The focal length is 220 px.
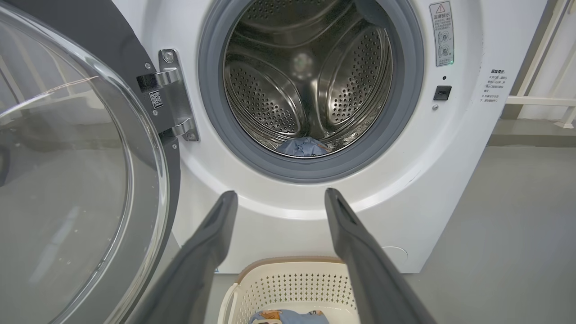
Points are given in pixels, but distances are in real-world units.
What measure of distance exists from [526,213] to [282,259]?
82.8cm

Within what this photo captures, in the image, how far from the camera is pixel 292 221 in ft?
1.428

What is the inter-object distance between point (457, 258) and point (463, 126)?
1.436 ft

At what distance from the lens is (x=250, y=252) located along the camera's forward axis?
492 millimetres

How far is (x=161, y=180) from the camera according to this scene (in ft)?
0.680

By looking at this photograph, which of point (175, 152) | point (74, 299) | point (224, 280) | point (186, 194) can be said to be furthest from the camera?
point (224, 280)

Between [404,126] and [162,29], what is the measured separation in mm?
372

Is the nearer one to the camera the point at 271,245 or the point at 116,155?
the point at 116,155

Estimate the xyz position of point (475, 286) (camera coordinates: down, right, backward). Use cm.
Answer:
(30.0, 44.6, -50.4)

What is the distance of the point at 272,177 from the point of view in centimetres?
40.6

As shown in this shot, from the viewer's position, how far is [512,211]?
0.700 m

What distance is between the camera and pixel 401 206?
1.339ft

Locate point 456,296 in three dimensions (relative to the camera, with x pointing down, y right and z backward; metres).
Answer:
(0.312, 0.386, -0.490)

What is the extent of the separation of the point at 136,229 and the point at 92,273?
0.060 meters

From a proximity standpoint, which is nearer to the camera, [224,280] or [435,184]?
[435,184]

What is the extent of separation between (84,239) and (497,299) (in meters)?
0.770

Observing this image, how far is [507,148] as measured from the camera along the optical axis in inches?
40.90

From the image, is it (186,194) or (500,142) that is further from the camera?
(500,142)

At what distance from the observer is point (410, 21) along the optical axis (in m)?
0.270

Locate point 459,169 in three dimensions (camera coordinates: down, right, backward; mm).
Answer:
(18, 288, -364)

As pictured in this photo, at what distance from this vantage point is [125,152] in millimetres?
241

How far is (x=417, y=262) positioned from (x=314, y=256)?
254 mm

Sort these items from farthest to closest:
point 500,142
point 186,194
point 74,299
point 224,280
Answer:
point 500,142 → point 224,280 → point 186,194 → point 74,299
